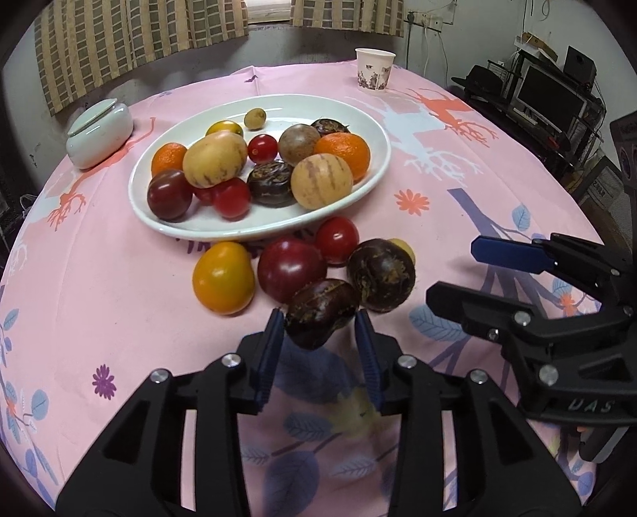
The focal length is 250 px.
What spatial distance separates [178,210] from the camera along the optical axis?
0.159 m

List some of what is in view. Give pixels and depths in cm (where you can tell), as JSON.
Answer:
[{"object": "yellow tomato", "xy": [223, 278], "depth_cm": 12.5}, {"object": "wrinkled dark passion fruit", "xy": [321, 312], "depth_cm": 11.0}, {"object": "paper cup", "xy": [374, 70], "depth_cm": 32.8}, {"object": "dark red tomato", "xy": [291, 269], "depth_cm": 12.8}, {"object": "desk", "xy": [100, 278]}, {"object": "white oval plate", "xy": [382, 159], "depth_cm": 18.5}]

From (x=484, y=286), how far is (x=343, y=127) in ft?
0.639

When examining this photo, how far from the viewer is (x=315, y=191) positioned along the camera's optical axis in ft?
0.489

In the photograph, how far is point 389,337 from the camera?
94mm

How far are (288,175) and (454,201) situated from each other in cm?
16.0

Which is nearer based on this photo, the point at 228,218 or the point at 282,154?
the point at 228,218

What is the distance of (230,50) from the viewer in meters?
0.664

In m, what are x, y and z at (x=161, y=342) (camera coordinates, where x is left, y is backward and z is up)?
(0.103, -0.128, -0.059)

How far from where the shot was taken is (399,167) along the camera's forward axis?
23.7 cm

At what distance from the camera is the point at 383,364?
3.05 inches

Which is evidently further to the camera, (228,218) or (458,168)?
(458,168)

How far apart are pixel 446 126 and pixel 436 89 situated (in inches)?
8.92

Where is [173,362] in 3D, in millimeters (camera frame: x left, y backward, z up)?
(90, -122, -68)

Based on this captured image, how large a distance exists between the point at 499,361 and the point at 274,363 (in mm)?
149

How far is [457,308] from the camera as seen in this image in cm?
9.4

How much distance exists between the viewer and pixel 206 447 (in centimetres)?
4.1

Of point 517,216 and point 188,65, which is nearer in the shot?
point 517,216
